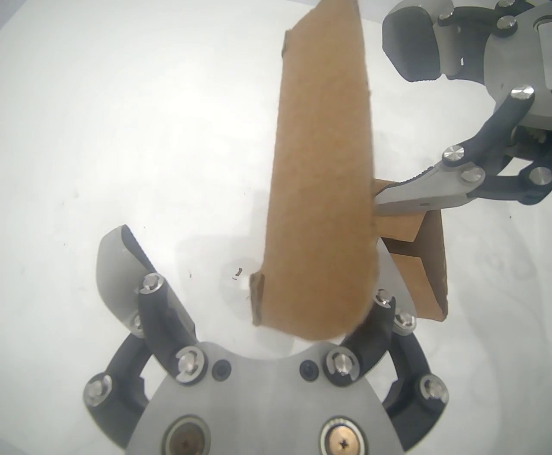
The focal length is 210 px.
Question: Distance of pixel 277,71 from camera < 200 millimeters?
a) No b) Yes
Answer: a)

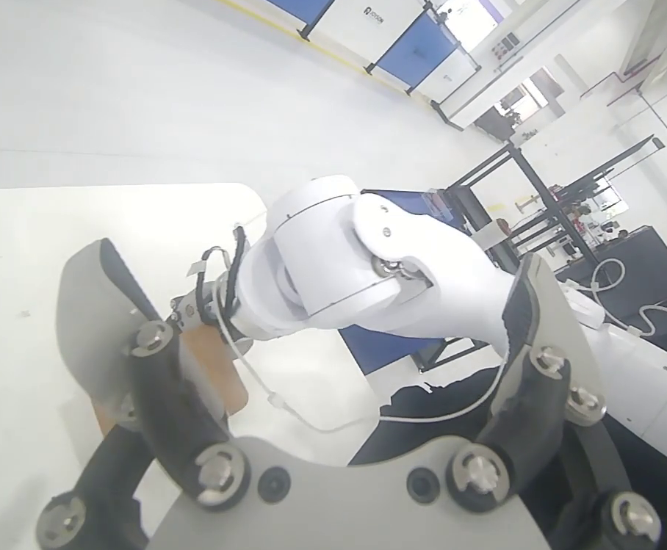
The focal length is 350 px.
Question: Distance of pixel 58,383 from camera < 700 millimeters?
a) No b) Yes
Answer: b)

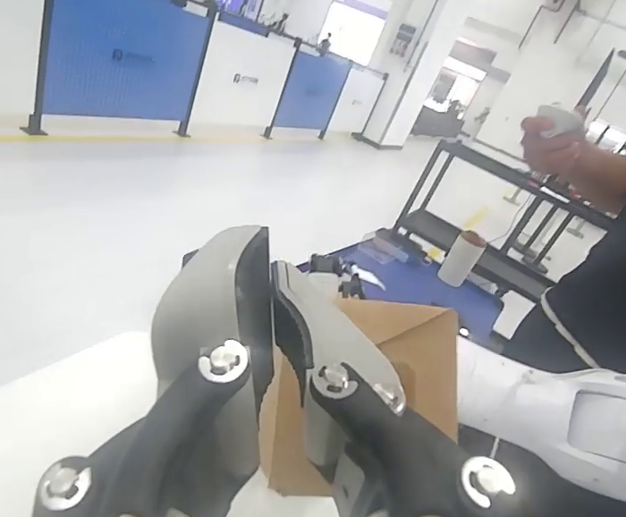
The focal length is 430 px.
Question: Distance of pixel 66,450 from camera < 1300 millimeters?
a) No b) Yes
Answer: b)

